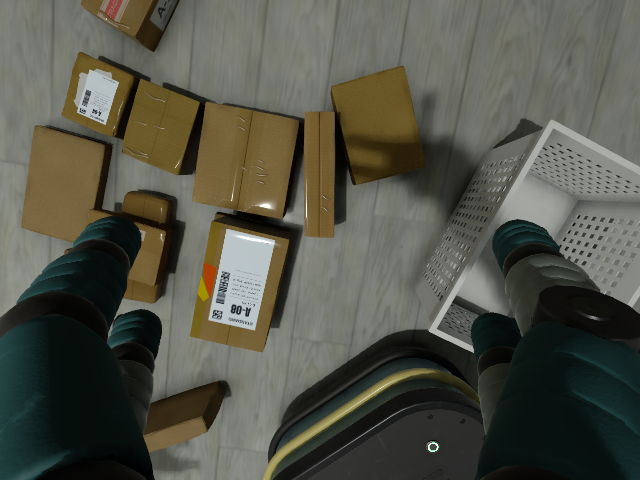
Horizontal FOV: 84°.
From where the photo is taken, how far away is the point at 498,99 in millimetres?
686

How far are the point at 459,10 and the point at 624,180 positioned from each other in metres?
0.408

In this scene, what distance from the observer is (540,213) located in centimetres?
72.0

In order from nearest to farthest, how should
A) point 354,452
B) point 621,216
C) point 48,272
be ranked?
1. point 48,272
2. point 354,452
3. point 621,216

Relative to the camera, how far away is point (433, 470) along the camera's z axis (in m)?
0.547

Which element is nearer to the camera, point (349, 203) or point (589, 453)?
point (589, 453)

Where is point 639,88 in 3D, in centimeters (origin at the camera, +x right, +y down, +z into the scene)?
(61.0, -28.9, 68.2)

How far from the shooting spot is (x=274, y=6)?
65.8 centimetres

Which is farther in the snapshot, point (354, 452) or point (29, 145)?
point (29, 145)

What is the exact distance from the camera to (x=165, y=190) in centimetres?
71.7

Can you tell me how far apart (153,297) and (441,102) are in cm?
68.1

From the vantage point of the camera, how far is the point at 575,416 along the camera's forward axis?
4.7 centimetres

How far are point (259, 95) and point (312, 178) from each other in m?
0.231

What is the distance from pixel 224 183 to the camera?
25.05 inches

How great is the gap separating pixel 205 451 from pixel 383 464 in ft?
1.559

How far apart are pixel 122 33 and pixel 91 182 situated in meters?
0.280

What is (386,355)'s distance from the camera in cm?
67.9

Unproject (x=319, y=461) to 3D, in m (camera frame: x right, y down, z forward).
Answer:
(-0.001, 0.339, 0.548)

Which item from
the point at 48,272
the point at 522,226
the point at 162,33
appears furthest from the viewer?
the point at 162,33

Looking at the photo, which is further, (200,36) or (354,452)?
(200,36)

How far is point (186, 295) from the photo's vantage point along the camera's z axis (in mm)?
756

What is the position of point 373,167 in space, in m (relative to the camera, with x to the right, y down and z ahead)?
(0.095, -0.129, 0.638)

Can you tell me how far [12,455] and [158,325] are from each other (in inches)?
3.66
